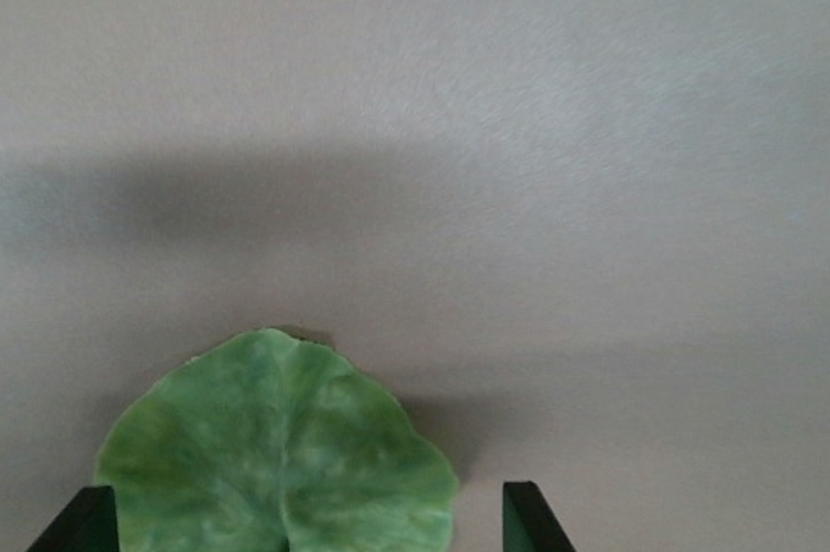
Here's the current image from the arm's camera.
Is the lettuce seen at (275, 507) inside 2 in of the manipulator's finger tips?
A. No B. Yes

A

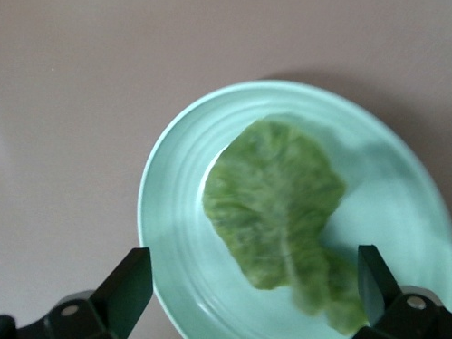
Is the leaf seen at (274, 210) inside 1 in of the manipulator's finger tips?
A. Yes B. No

B

